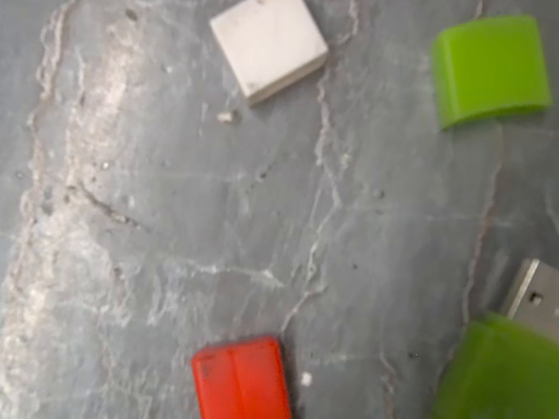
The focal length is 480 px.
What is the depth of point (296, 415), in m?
0.097
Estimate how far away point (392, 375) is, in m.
0.097
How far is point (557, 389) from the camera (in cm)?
8.6
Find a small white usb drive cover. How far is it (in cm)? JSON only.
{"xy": [269, 37], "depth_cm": 9.1}
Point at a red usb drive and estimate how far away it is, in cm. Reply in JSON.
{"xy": [240, 378], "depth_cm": 8.8}
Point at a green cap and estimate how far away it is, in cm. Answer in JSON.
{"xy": [489, 55], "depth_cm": 8.9}
